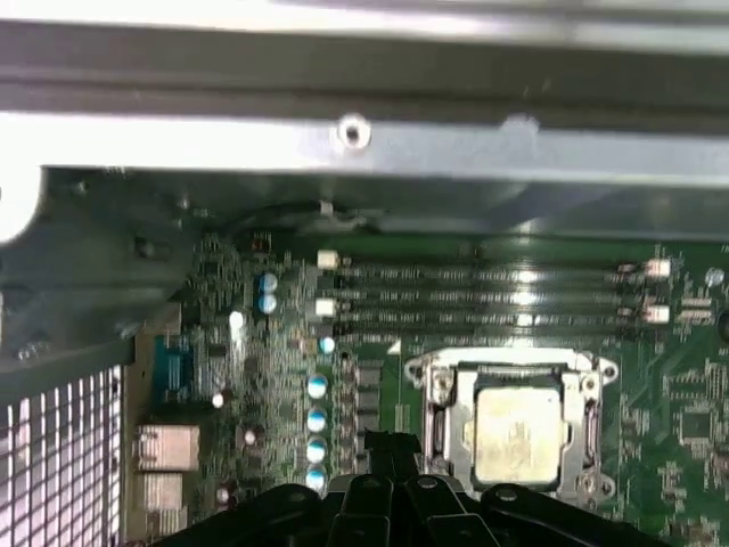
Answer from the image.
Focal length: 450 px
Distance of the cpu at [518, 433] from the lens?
20.8 centimetres.
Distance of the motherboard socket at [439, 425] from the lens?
21.0 centimetres.
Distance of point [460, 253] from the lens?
21.4 centimetres.
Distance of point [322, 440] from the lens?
21.1 centimetres.
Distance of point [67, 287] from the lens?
9.1 centimetres.
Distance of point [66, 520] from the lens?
13.8 centimetres.
